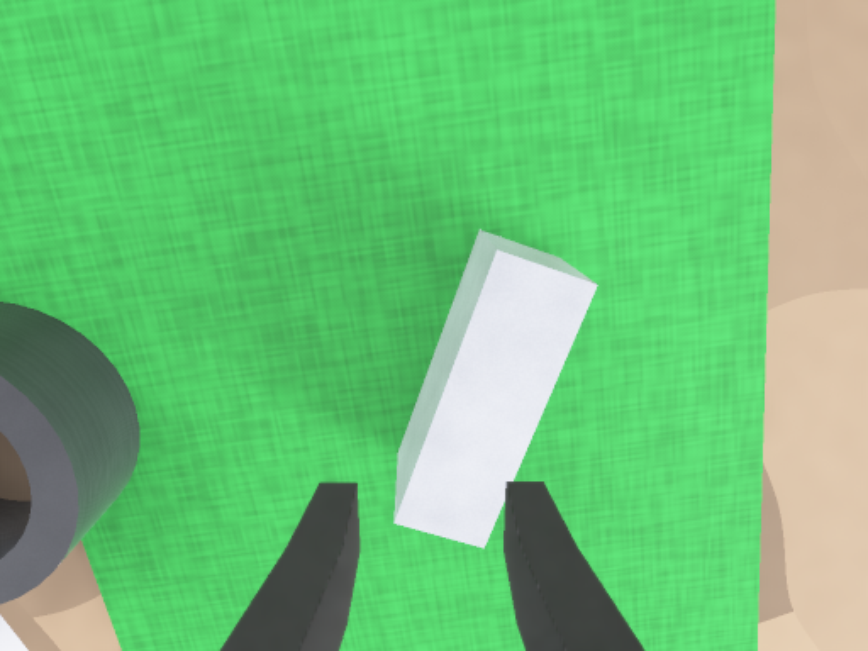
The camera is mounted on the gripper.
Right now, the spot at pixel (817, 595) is 27 cm from the gripper tips.
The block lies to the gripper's right.
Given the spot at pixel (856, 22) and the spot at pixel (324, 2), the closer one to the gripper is the spot at pixel (324, 2).
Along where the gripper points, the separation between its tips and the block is 8 cm.
